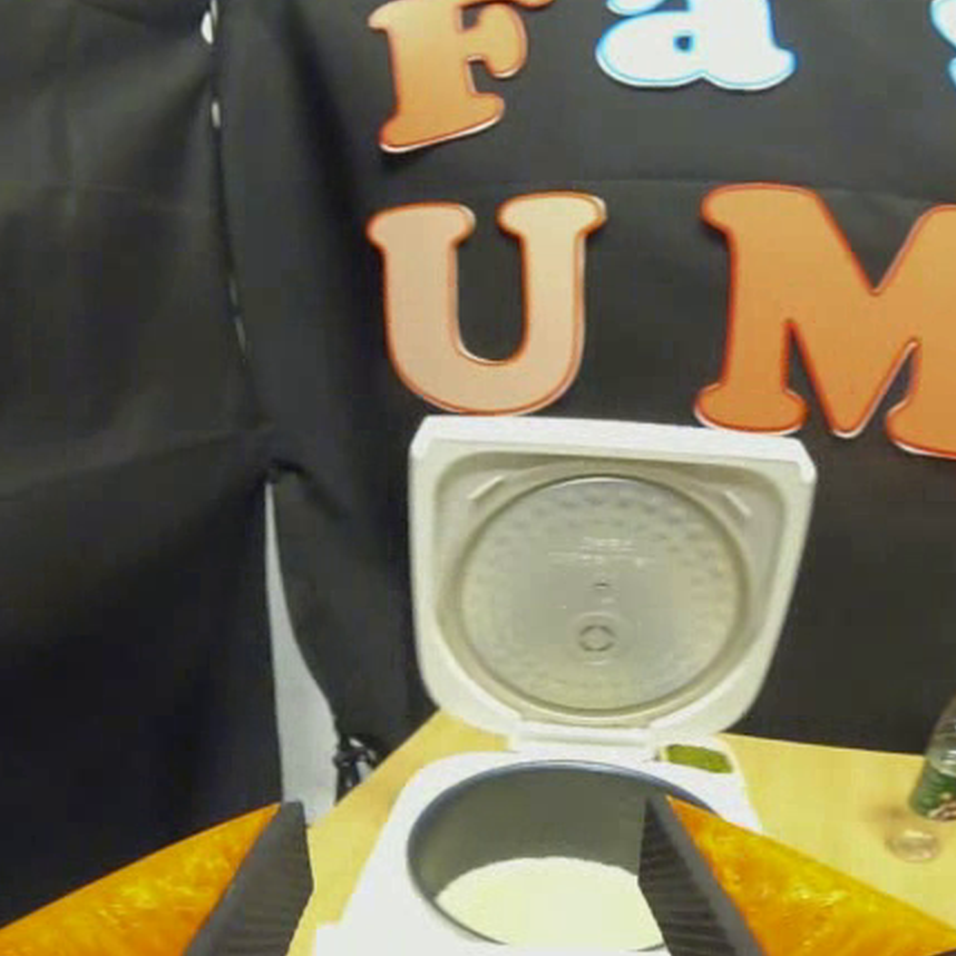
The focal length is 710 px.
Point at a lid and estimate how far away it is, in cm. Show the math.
Position in the image: (602, 533)
Edges: (412, 570), (790, 594)
Size in pixels = sqrt((790 - 412)**2 + (594 - 570)**2) = 379 px
True size ~ 24.2 cm
Distance = focal length * true size / size in pixels = 710 * 24.2 / 379 = 45.3 cm
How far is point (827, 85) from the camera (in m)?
0.561
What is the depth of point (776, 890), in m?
0.100
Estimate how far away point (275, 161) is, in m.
0.941
